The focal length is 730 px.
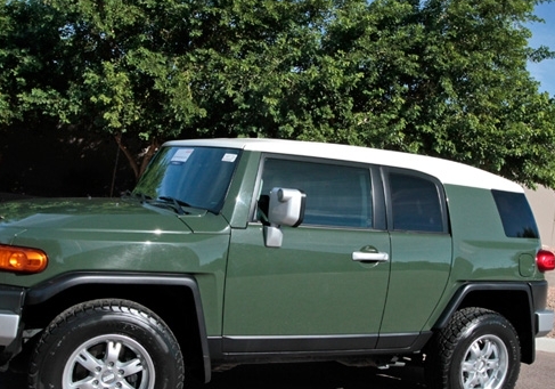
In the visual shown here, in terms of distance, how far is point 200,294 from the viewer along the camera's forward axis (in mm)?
4341

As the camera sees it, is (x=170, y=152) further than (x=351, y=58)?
No

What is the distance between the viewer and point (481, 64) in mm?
12329

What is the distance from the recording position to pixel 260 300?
4510 millimetres

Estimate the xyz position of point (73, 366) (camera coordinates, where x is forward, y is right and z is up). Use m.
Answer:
(4.08, -1.17, -0.98)

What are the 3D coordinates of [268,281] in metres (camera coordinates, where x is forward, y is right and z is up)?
(4.52, -0.06, -0.54)

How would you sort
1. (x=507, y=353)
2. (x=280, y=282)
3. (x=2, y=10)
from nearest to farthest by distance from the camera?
1. (x=280, y=282)
2. (x=507, y=353)
3. (x=2, y=10)

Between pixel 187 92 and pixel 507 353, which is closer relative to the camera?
pixel 507 353

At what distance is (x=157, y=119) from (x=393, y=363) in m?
8.82

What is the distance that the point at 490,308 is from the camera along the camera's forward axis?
19.0ft

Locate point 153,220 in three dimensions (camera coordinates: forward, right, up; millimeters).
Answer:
(4359, -748, -158)

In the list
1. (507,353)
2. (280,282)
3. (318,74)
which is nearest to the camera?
(280,282)

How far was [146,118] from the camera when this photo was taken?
13.4 meters

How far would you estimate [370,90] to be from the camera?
41.5 feet

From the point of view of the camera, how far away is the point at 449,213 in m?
5.36

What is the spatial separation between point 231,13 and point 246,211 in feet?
31.2

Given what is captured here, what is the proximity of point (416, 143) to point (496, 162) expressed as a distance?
1.38 m

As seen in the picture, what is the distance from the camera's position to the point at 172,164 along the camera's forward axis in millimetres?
5313

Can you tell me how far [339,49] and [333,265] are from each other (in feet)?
27.9

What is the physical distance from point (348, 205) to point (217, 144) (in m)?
1.00

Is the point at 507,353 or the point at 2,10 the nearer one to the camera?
the point at 507,353

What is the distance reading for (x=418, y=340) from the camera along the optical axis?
206 inches

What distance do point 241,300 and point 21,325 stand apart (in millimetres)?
1295
